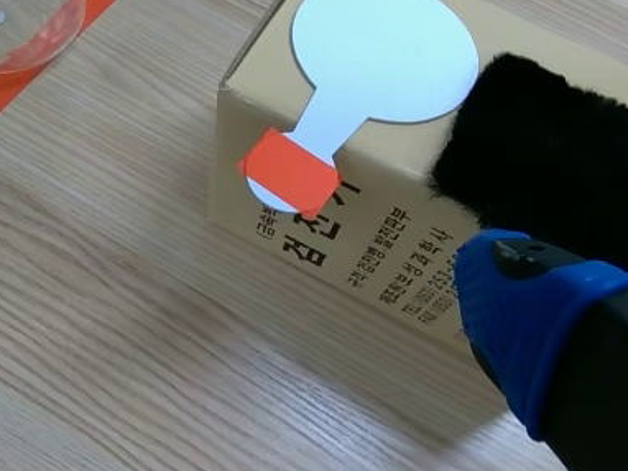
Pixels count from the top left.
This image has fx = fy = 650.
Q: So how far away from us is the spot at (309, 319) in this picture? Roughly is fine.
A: 30 centimeters
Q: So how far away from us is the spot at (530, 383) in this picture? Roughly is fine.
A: 10 centimeters
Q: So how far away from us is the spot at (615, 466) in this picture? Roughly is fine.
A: 8 centimeters
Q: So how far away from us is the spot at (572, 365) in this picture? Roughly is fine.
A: 9 centimeters
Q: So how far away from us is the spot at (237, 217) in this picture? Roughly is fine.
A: 29 centimeters
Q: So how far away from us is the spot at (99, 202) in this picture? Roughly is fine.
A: 31 centimeters
